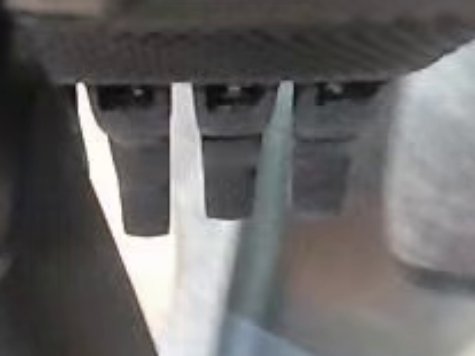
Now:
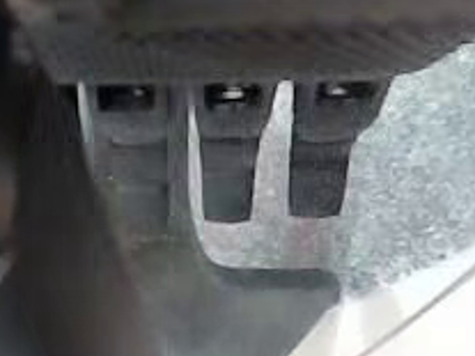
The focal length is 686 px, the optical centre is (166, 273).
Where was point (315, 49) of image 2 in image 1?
on the gripper
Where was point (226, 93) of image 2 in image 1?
on the gripper
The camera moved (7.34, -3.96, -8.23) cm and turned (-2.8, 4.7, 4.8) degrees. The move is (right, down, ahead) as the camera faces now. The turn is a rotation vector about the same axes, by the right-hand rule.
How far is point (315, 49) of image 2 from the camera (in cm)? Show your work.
In image 1: it moves with the camera, so can't triangulate
Depth by eye ≈ 6.7 cm
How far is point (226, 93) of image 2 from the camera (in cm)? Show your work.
In image 1: it moves with the camera, so can't triangulate
Depth by eye ≈ 11.3 cm
